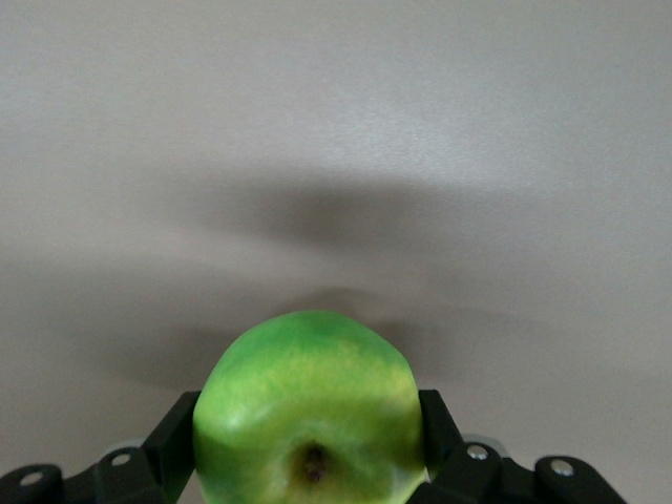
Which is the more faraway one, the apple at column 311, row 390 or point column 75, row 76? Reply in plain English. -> Between the apple at column 311, row 390 and point column 75, row 76, the more distant from the lens is point column 75, row 76.
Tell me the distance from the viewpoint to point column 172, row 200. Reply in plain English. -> Relative to the camera, point column 172, row 200 sits at a depth of 8.7 in.
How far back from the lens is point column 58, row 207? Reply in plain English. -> Measured from the camera, point column 58, row 207 is 8.9 in away.
